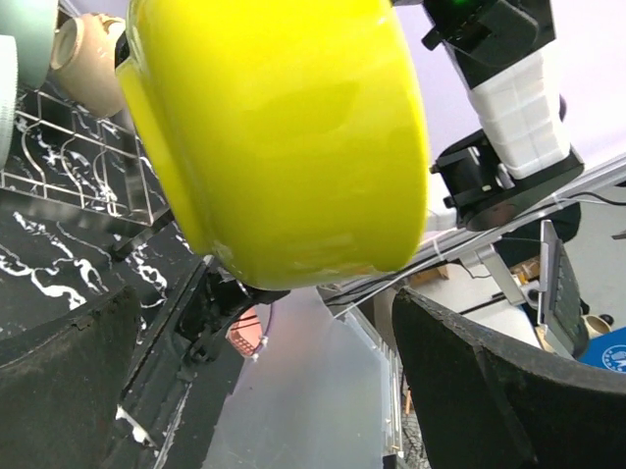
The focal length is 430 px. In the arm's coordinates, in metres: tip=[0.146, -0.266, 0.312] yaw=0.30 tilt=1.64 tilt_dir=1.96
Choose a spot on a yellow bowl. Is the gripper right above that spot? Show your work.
Yellow bowl: at (268, 83)
Going straight down, the gripper lands: left of the picture
Offset right in the picture ≈ -0.062 m, after correcting for the viewing angle (in raw pixels, the point is right of the landing spot)
Offset up in the picture ≈ -0.017 m
Picture right, in the arm's axes = (cos(yaw), sin(yaw)) = (cos(0.30), sin(0.30)) = (0.955, 0.296)
Picture up, in the arm's axes = (-sin(yaw), cos(yaw)) = (-0.296, 0.955)
Move = offset right × picture right + offset up × picture up = -0.062 × (0.955, 0.296) + (-0.017) × (-0.296, 0.955) = (-0.054, -0.035) m
New position = tip + move = (0.146, -0.266) + (-0.054, -0.035) = (0.092, -0.301) m
Length of the move = √((-0.054)² + (-0.035)²) = 0.064 m
Lined up (within 0.02 m)? 0.064 ≥ 0.02, so no
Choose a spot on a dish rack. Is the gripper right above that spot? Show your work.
Dish rack: at (72, 181)
Going straight down, the gripper lands: left of the picture
Offset right in the picture ≈ -0.012 m, after correcting for the viewing angle (in raw pixels, the point is right of the landing spot)
Offset up in the picture ≈ 0.309 m
Picture right, in the arm's axes = (cos(yaw), sin(yaw)) = (cos(0.30), sin(0.30)) = (0.955, 0.296)
Picture up, in the arm's axes = (-sin(yaw), cos(yaw)) = (-0.296, 0.955)
Move = offset right × picture right + offset up × picture up = -0.012 × (0.955, 0.296) + 0.309 × (-0.296, 0.955) = (-0.103, 0.292) m
New position = tip + move = (0.146, -0.266) + (-0.103, 0.292) = (0.043, 0.026) m
Length of the move = √((-0.103)² + 0.292²) = 0.310 m
Lined up (within 0.02 m)? 0.310 ≥ 0.02, so no
